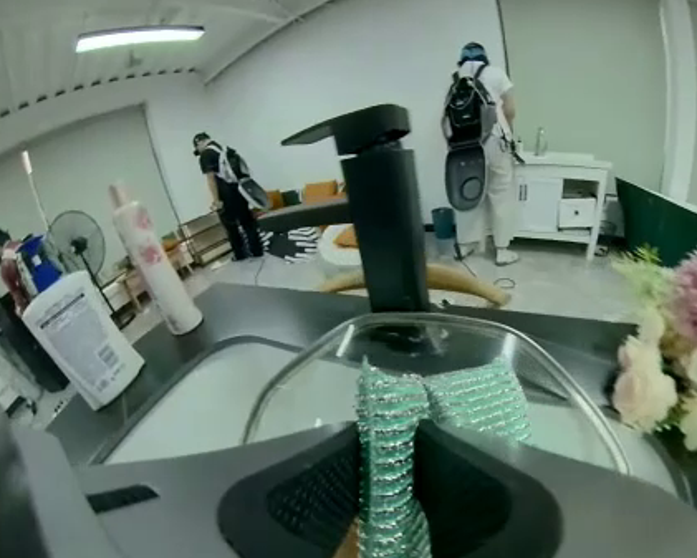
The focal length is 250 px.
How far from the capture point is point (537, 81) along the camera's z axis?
1.480 metres

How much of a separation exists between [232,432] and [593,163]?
2.315 metres

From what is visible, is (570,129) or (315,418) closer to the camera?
(315,418)

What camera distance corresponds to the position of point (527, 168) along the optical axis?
4.802ft

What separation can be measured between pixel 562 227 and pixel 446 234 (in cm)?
110.9

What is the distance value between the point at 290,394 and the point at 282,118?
3613mm

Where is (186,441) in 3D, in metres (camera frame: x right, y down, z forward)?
(-0.160, 0.146, 0.194)

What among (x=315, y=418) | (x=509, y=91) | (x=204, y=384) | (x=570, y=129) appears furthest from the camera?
(x=570, y=129)

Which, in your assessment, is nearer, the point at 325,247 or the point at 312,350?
the point at 312,350

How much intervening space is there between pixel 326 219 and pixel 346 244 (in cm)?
199.9

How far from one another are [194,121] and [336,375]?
15.154 feet

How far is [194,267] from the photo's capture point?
12.046 ft

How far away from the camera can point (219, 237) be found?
12.846 ft

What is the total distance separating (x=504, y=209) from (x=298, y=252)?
7.247 ft

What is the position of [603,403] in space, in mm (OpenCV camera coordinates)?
(160, 79, 96)

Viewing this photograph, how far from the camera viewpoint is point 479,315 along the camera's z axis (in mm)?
203

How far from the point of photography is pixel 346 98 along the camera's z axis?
2.439 m

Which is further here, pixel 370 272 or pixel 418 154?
pixel 418 154

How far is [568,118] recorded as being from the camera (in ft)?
4.794

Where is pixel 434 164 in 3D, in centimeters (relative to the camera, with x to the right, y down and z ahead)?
(82.2, -116.3, 229.1)

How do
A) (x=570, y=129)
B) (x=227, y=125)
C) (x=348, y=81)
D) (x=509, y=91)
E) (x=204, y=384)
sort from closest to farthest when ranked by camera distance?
(x=204, y=384), (x=509, y=91), (x=570, y=129), (x=348, y=81), (x=227, y=125)

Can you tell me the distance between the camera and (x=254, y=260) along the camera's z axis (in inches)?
126.23

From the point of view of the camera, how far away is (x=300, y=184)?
3364mm
